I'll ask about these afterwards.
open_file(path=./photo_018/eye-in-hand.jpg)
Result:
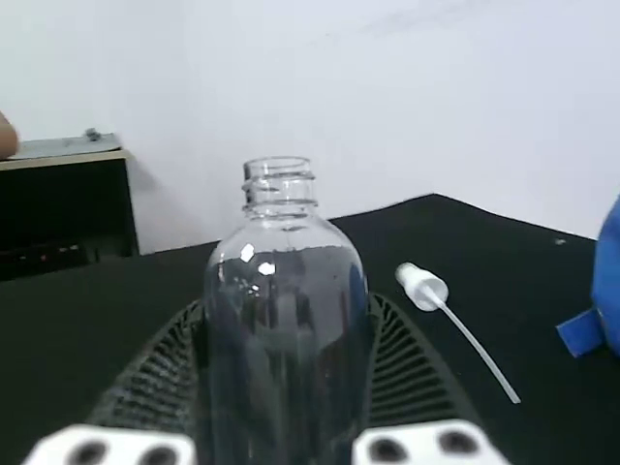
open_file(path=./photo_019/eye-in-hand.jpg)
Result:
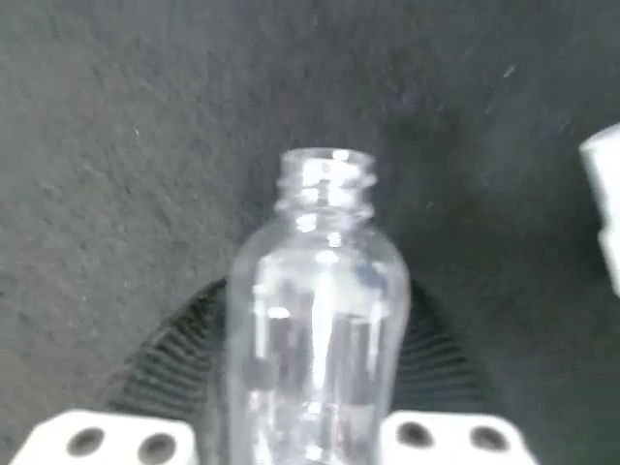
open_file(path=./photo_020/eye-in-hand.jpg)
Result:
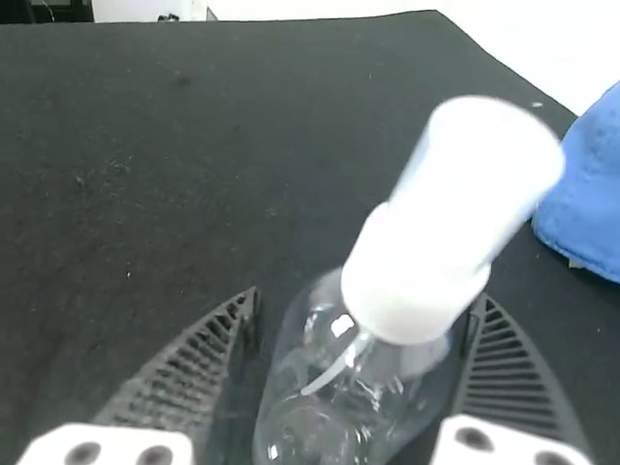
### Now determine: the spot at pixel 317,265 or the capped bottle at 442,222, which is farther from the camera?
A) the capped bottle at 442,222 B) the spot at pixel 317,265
B)

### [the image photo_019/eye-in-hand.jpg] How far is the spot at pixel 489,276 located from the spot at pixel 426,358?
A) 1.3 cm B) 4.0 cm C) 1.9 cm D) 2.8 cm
B)

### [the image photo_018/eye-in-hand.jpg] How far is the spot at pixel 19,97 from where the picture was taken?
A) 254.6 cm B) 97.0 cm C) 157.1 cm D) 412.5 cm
C)

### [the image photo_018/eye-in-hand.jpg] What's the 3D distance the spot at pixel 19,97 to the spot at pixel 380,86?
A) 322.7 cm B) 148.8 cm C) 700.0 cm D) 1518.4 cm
B)

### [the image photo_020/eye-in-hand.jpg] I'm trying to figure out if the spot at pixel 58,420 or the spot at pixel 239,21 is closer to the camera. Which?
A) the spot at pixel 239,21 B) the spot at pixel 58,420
B)

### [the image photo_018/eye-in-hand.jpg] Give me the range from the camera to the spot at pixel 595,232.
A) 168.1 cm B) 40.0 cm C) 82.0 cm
B)

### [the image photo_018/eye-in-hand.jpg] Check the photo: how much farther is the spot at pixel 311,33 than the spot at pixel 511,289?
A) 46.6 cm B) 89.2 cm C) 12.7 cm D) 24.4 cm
A)

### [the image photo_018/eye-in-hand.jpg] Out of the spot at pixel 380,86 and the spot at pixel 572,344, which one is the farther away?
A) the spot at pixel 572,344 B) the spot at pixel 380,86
B)

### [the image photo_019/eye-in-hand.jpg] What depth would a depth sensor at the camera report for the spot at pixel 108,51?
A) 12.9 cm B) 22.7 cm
A)

